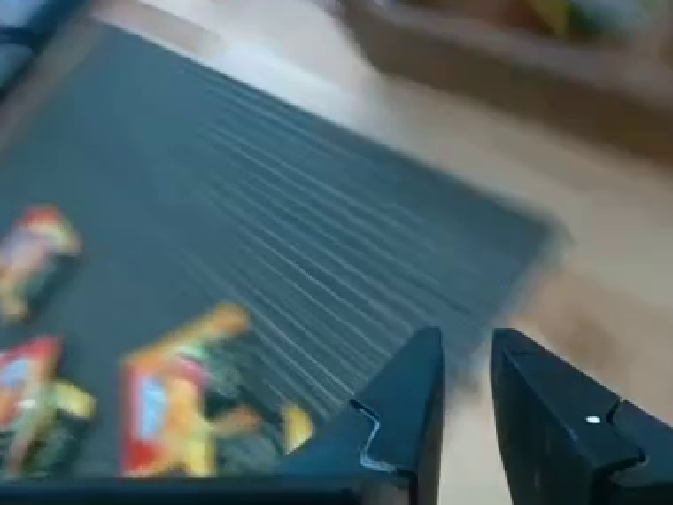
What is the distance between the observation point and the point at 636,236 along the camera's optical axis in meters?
0.210

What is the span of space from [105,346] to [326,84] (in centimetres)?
19.6

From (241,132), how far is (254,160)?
29 millimetres

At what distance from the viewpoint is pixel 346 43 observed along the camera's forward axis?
13.98 inches

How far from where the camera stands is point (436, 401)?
0.253 ft

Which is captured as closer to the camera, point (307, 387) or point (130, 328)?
point (307, 387)

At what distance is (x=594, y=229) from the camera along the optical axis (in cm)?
22.1

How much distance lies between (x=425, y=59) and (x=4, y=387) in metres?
0.296

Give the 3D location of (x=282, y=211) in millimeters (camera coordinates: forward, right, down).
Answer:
(319, -28, -22)

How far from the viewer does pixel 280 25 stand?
1.312 feet

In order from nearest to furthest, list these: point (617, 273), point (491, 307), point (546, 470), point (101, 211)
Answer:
point (546, 470), point (617, 273), point (491, 307), point (101, 211)

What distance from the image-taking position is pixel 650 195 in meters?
0.214

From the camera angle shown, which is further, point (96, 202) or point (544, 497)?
point (96, 202)

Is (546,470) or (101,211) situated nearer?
(546,470)

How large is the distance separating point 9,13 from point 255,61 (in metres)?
0.307

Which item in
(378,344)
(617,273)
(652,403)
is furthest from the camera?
(378,344)

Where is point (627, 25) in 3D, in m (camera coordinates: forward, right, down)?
(0.232, 0.124, -0.097)

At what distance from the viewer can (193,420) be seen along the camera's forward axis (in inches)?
11.12

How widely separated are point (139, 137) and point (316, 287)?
0.215m

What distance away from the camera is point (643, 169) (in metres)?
0.219

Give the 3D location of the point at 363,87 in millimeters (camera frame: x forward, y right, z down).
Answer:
(330, 16, -93)

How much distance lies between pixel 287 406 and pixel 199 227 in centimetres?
13.4

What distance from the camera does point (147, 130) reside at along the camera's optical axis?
426mm
